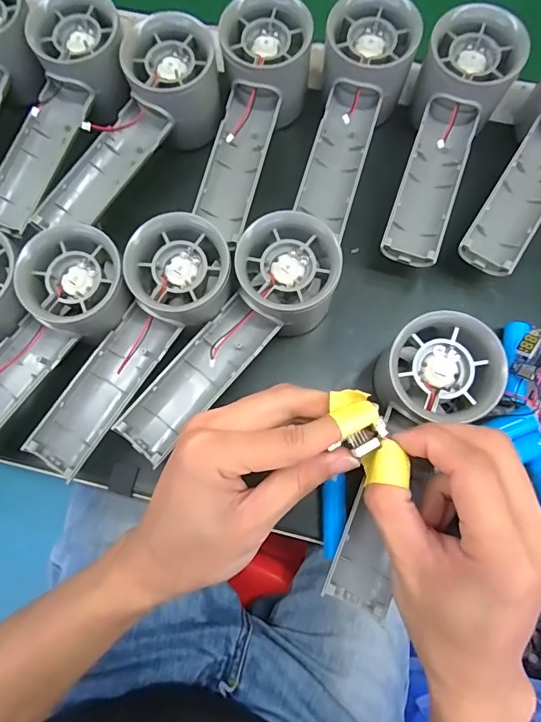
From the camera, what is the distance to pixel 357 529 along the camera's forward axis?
0.784 ft

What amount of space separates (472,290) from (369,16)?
7.27 inches

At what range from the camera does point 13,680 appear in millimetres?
239

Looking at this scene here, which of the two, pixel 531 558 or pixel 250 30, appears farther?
pixel 250 30

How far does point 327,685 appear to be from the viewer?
392 mm

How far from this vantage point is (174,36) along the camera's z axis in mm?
281

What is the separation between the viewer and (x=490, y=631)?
0.579 ft

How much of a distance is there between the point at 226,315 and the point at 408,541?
0.506 ft

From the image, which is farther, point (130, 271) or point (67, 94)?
point (67, 94)

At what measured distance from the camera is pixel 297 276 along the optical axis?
0.819 feet

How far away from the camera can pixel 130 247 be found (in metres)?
0.244

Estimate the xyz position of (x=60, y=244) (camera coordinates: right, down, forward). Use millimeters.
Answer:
(-119, -66, 251)

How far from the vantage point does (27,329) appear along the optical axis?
10.35 inches

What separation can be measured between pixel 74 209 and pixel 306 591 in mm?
420

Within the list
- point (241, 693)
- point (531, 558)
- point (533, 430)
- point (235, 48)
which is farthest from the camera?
point (241, 693)

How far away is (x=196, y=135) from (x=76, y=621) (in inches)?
12.04

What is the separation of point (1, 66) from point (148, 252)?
17.7 cm

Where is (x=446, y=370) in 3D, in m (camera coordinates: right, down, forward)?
(0.094, 0.005, 0.234)

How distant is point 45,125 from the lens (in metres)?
0.295

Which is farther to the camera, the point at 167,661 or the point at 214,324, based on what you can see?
the point at 167,661

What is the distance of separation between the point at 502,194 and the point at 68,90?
11.32 inches

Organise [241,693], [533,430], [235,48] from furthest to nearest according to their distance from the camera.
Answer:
[241,693]
[235,48]
[533,430]

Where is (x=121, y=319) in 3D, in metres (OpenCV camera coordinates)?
(-0.088, -0.025, 0.260)
